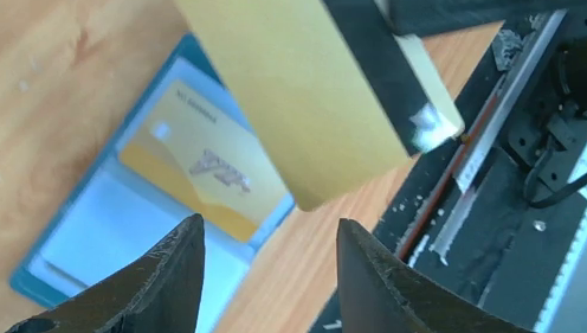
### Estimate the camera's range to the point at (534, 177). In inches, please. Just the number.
15.4

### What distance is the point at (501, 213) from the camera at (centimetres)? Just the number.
38.4

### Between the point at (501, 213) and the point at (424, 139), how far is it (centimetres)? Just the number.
26.8

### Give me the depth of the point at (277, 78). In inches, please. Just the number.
5.7

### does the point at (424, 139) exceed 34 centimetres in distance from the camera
No.

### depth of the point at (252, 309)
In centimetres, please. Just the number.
29.4

